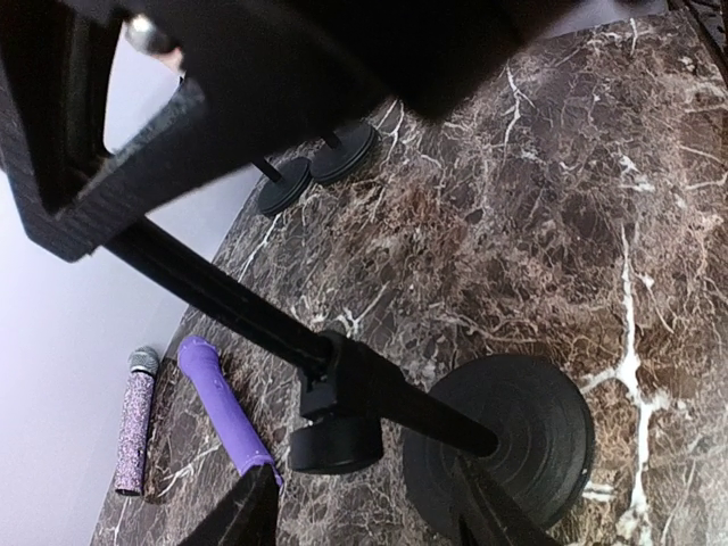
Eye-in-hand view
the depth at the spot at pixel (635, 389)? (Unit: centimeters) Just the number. 16.6
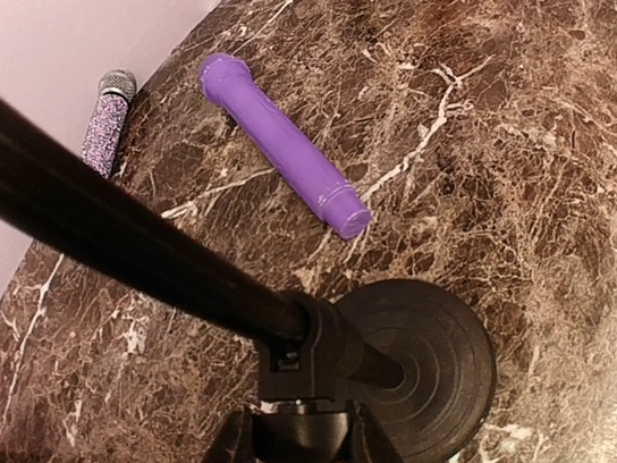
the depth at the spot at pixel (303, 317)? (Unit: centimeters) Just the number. 8.6
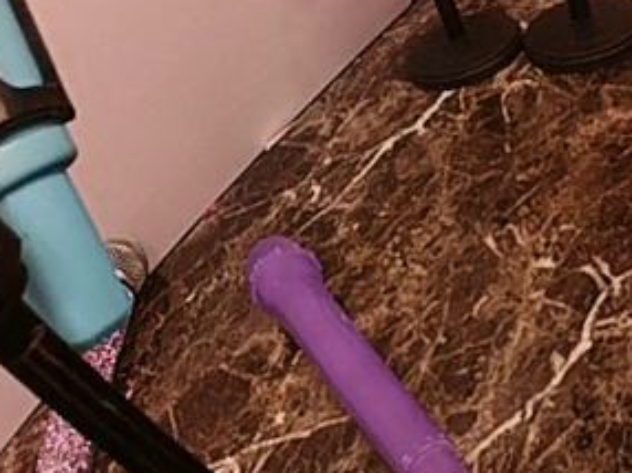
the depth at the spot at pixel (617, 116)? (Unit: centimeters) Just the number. 50.3
